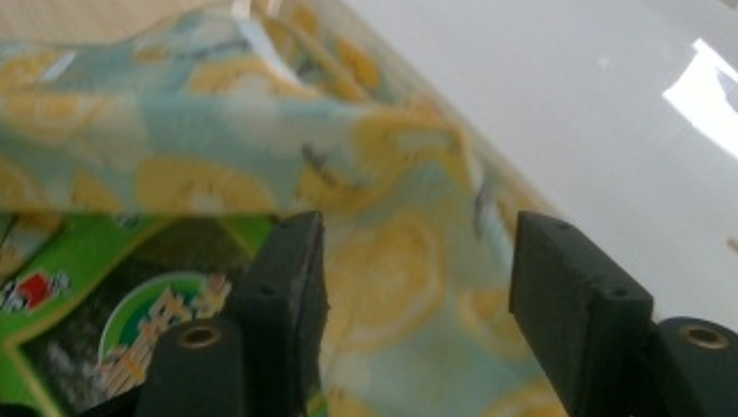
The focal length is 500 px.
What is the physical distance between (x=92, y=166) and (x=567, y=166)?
7.64 inches

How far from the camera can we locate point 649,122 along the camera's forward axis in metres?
0.24

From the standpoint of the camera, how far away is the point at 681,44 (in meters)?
0.26

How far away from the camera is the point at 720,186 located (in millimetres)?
222

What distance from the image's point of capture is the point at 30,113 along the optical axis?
16.4cm

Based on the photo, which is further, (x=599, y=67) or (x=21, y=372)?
(x=599, y=67)

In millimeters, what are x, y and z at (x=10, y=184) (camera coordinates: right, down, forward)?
(-127, -9, 177)

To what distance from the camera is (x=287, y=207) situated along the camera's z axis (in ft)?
0.60

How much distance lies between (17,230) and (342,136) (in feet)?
0.42

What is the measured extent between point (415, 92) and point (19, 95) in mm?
156

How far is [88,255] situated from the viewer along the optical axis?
0.19 metres

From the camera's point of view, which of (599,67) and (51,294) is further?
(599,67)

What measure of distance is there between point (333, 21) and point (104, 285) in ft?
0.54

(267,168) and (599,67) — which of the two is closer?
(267,168)

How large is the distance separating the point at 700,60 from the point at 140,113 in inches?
10.35

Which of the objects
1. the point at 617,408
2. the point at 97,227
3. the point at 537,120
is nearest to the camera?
the point at 617,408

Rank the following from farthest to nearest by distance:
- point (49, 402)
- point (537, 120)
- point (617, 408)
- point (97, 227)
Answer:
point (537, 120), point (97, 227), point (49, 402), point (617, 408)

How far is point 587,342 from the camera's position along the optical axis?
73mm

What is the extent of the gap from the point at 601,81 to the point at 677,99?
3.7 cm

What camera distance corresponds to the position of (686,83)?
24.6 cm

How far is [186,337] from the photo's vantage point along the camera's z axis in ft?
0.22

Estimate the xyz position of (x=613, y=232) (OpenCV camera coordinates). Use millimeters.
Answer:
(105, 10, 213)

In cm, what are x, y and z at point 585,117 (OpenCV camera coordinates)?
(10.4, -4.3, 23.7)
